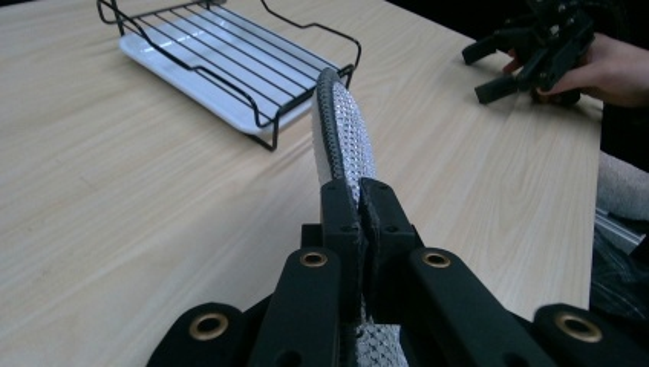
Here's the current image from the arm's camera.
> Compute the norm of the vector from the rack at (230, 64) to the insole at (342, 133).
About 0.256 m.
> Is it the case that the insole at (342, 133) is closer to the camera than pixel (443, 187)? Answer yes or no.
Yes.
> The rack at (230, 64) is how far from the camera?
About 0.345 m.
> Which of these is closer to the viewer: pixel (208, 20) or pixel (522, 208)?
Pixel (522, 208).
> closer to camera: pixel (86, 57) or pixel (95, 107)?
Pixel (95, 107).
